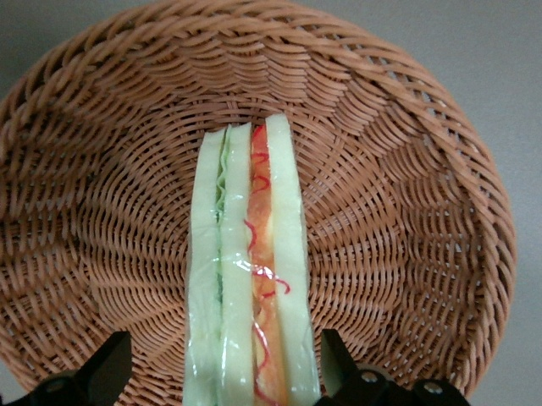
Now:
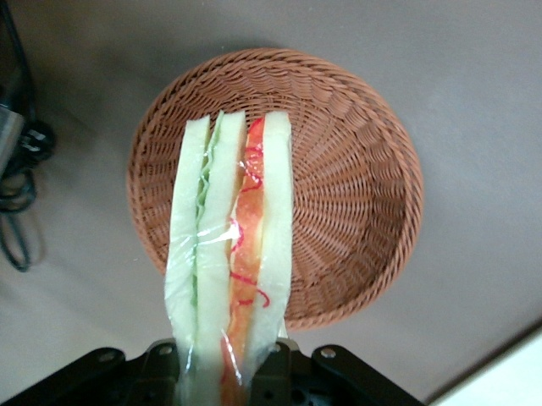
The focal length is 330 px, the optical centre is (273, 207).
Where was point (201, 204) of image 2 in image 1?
moved
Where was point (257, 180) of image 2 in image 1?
moved
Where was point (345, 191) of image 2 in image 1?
[363, 255]
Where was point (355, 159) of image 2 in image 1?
[378, 202]
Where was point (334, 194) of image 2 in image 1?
[344, 260]
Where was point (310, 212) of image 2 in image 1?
hidden
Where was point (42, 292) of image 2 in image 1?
out of view
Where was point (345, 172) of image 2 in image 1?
[362, 225]
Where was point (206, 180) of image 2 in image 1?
moved
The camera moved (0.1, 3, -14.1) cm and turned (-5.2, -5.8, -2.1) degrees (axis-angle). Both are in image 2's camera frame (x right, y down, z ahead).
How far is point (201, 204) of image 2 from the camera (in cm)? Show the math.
In image 1: it moved, so can't triangulate
Depth by eye ~ 11.9 cm
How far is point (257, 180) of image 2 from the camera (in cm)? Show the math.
In image 1: it moved, so can't triangulate
Depth by eye ~ 12.1 cm
